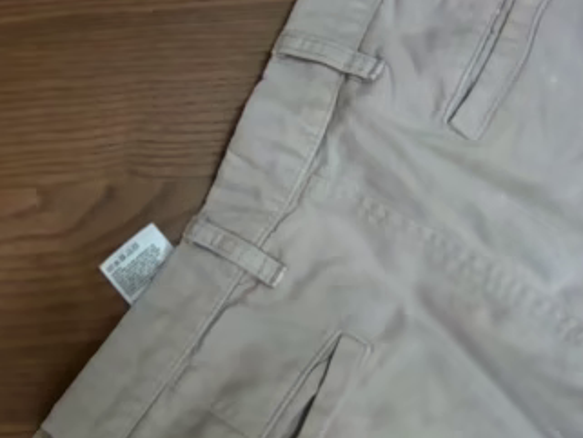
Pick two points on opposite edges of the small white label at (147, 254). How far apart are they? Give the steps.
True size ≈ 3.6 cm
Edge pixels: (114, 284), (166, 239)
Apparent size = √((166 − 114)² + (284 − 239)²) = 69 px
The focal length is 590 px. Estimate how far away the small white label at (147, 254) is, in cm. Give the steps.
Depth = focal length × true size / apparent size = 590 × 3.6 / 69 = 30.8 cm
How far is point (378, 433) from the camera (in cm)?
31.0
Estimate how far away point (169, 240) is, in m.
0.31
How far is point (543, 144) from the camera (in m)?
0.31
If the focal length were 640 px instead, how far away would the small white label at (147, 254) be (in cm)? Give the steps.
Depth = focal length × true size / apparent size = 640 × 3.6 / 69 = 33.4 cm
